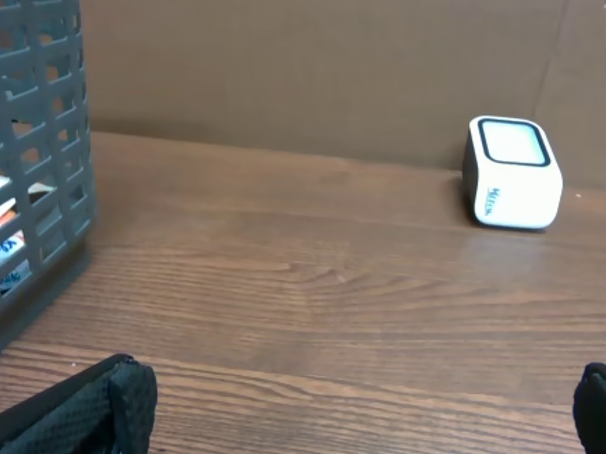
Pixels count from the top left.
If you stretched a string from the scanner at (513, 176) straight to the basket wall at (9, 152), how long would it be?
approximately 41.7 cm

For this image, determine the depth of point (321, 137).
approximately 63.5 cm

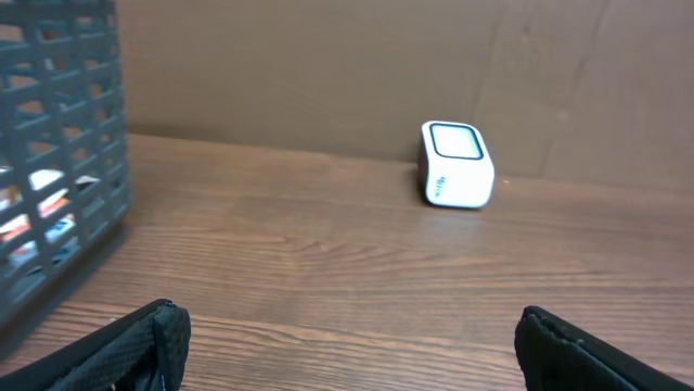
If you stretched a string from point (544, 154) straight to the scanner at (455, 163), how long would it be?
approximately 23.8 cm

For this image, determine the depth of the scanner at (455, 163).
approximately 47.8 cm

